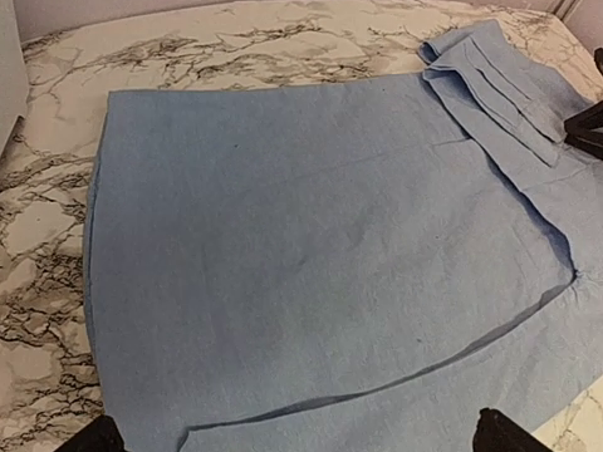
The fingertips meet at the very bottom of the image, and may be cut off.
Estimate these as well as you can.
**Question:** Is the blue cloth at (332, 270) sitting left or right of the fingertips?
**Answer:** right

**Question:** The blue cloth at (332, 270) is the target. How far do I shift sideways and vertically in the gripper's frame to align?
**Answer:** 2.5 cm right; 6.8 cm down

